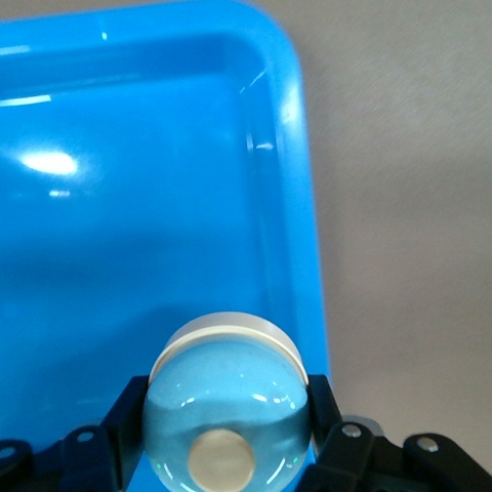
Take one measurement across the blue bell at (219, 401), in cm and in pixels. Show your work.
Real size ≈ 5.3 cm
Opposite edges: (145, 401), (309, 401)
Size in pixels = 309 - 145 = 164 px
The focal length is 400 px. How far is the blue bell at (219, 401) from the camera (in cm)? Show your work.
Distance = focal length × real size / size in pixels = 400 × 5.3 / 164 = 12.9 cm
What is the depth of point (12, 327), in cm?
21.9
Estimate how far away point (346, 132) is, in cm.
20.8
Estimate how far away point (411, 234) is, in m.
0.219
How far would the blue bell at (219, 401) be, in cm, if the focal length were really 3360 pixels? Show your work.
Distance = focal length × real size / size in pixels = 3360 × 5.3 / 164 = 108.6 cm
